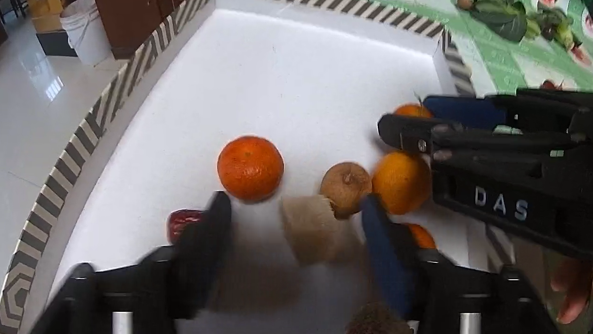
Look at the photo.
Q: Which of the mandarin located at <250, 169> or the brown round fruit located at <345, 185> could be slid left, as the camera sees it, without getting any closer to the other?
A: The mandarin.
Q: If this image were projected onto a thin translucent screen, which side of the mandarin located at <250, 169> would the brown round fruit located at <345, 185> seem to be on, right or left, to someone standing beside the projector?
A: Right.
